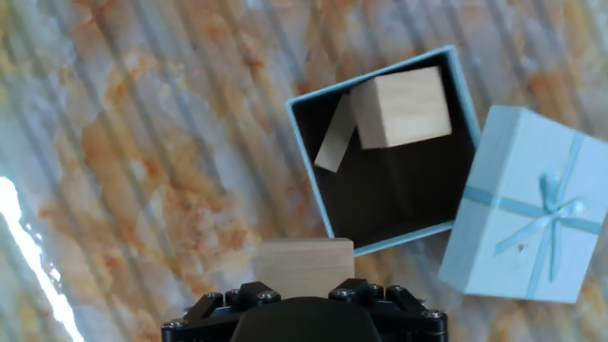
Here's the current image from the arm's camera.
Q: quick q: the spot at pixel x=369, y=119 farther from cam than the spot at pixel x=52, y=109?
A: No.
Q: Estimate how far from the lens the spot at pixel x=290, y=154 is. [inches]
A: About 17.1 in.
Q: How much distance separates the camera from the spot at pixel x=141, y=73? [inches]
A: About 17.0 in.
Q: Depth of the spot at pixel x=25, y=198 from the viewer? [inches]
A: About 17.7 in.
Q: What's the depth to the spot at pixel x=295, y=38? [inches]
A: About 16.6 in.
